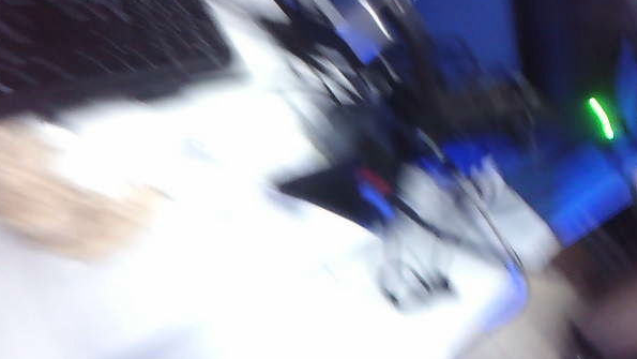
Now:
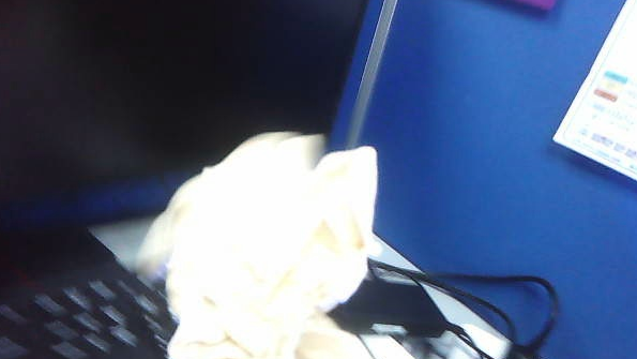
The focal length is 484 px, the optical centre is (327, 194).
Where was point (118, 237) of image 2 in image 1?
out of view
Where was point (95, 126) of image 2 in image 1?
out of view
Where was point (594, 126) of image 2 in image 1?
out of view
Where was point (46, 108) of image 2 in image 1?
out of view
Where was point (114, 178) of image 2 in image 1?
out of view
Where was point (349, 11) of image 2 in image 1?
out of view
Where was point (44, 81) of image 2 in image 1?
out of view
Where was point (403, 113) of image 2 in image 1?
out of view
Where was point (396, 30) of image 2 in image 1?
out of view
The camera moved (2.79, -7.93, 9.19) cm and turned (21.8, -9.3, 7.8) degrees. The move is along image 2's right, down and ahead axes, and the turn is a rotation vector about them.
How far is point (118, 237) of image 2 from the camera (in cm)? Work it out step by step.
Match in image 1: out of view, so can't triangulate
Depth by eye: about 51.8 cm
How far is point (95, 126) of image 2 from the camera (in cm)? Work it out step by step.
Match in image 1: out of view, so can't triangulate
Depth by eye: about 31.5 cm
